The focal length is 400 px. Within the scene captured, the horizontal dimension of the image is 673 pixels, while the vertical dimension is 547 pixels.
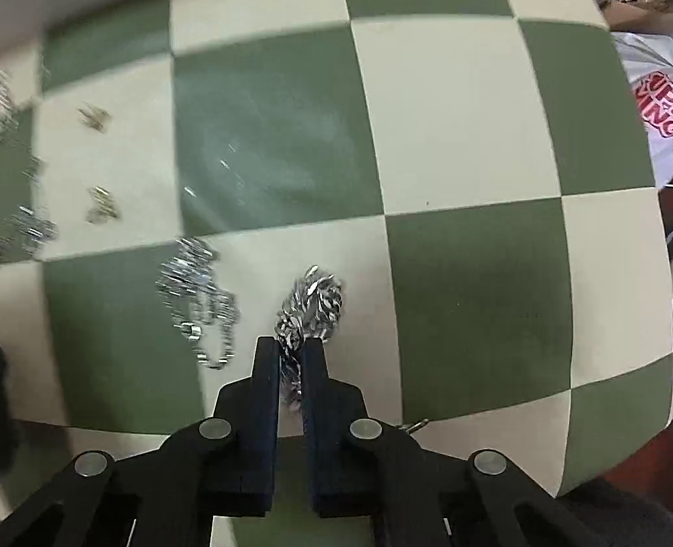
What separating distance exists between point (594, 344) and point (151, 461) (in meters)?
0.162

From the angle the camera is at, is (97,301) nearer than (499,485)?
No

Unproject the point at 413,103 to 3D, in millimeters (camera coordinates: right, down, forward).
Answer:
(30, -63, 141)

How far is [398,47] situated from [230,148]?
0.255 feet

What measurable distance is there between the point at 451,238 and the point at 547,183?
1.86 inches

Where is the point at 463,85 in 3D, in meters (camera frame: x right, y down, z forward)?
(0.051, -0.072, 0.140)

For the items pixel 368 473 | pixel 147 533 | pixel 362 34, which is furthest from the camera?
pixel 362 34

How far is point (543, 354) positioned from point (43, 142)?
23.3 centimetres

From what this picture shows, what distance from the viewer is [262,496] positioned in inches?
2.60

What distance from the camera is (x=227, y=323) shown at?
143mm

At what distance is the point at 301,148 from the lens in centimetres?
14.2

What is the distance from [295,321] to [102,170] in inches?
3.93

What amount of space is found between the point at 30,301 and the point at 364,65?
0.176 meters

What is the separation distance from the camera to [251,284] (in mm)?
142

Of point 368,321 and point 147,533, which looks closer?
point 147,533

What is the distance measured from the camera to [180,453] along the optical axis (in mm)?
68

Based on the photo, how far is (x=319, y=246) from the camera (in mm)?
142

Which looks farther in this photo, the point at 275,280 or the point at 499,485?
the point at 275,280

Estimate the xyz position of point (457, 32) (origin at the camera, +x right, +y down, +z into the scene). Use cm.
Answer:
(5.3, -9.7, 13.9)

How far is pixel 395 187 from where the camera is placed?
14.1 centimetres

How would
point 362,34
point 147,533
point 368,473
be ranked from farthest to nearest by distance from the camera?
point 362,34 > point 368,473 > point 147,533

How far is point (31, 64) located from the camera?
140 mm

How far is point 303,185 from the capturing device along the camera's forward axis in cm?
14.2
